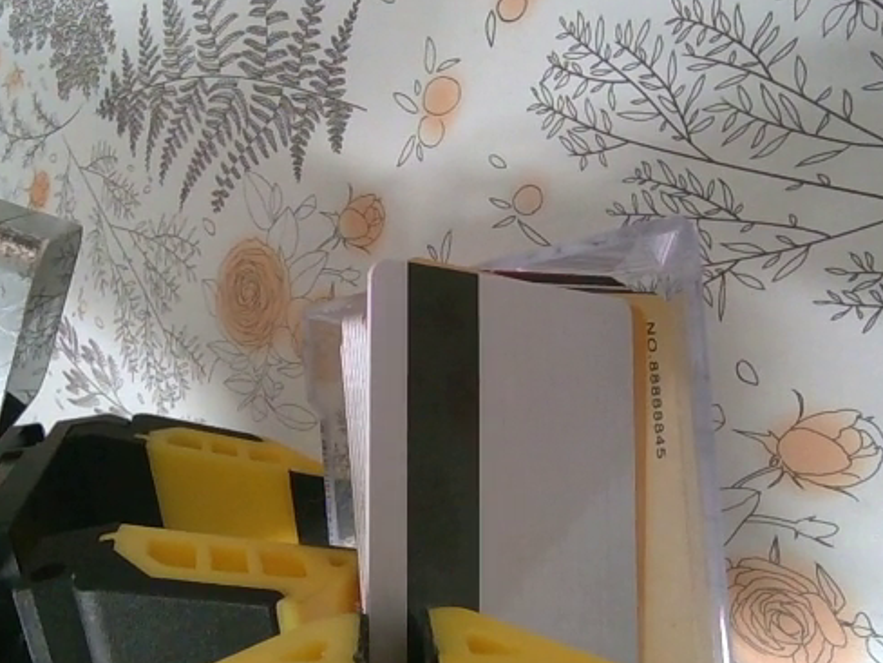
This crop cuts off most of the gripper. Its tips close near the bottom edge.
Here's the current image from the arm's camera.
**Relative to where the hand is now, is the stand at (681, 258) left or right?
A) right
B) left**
A

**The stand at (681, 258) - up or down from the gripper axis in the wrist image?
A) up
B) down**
A

